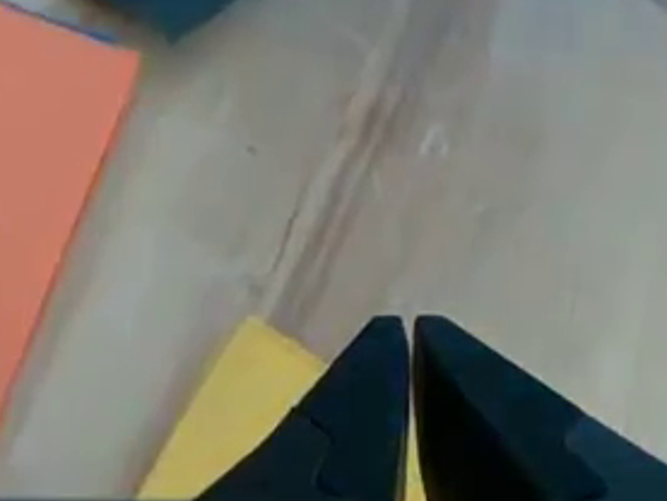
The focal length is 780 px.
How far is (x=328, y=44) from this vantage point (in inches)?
11.21

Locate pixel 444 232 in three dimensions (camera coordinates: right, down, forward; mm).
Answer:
(38, -6, 271)

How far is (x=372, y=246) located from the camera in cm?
25.8

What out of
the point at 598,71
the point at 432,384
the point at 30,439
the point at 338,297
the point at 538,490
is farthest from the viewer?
the point at 598,71

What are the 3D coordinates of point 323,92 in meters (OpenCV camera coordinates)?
(-0.004, -0.056, 0.275)

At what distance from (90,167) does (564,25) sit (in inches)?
8.52

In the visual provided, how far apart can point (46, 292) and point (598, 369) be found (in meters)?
0.18

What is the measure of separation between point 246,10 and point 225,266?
99mm

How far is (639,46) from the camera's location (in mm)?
351

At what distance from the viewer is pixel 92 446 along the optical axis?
0.20 meters

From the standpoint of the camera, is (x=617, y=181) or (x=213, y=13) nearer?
(x=213, y=13)

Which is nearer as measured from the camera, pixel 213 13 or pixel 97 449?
pixel 97 449

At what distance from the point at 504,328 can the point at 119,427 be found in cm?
13.0

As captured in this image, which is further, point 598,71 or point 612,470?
point 598,71

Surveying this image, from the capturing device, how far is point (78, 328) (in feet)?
0.70

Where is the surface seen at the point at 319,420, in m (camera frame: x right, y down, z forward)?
(-0.001, 0.016, 0.074)

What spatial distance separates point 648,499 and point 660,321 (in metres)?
0.25

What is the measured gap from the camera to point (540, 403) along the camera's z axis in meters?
0.08

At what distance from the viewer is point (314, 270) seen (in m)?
0.25

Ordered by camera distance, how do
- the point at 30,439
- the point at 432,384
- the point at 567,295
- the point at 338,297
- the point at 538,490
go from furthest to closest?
the point at 567,295, the point at 338,297, the point at 30,439, the point at 432,384, the point at 538,490

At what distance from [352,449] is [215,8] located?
231 millimetres

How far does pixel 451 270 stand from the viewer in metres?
0.27

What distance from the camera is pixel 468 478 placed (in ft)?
0.25
